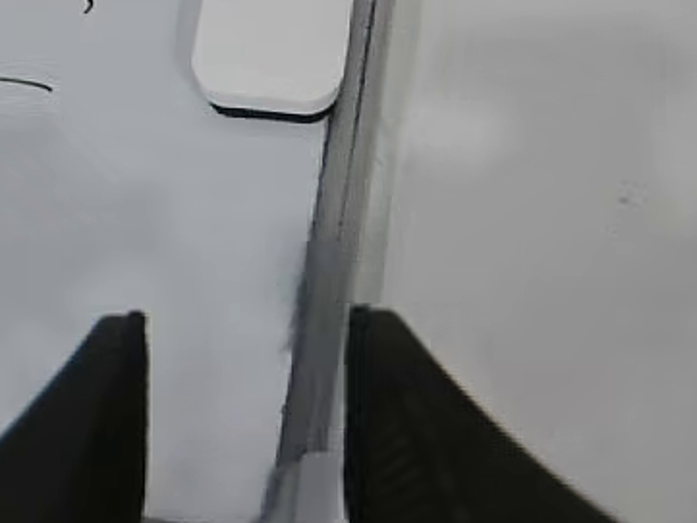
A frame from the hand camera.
Operator: Camera-to-pixel x=626, y=439 range, in centimeters? No need to be exact. Format: JSON
Robot: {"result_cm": 36}
Operator: Camera-to-pixel x=446, y=182 range, in centimeters? No need to be exact. Format: JSON
Robot: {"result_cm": 40}
Operator: Camera-to-pixel x=292, y=421 range, in centimeters? No need to be exact. Format: JSON
Robot: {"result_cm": 33}
Operator: Camera-to-pixel x=661, y=95 range, in centimeters? No need to be exact. Format: JSON
Robot: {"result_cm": 42}
Operator: Camera-to-pixel x=543, y=112 range, in centimeters? No need to be exact. Format: JSON
Robot: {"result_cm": 41}
Operator: Camera-to-pixel x=317, y=413 range, in centimeters? No need to be exact. Format: JSON
Robot: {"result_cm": 34}
Operator: Pixel x=574, y=141 from pixel x=626, y=439, distance, in centimeters? No need to be exact. Format: JSON
Robot: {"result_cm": 12}
Operator: depth from camera for pixel x=574, y=141
Answer in centimeters. No need to be exact. Format: JSON
Robot: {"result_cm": 41}
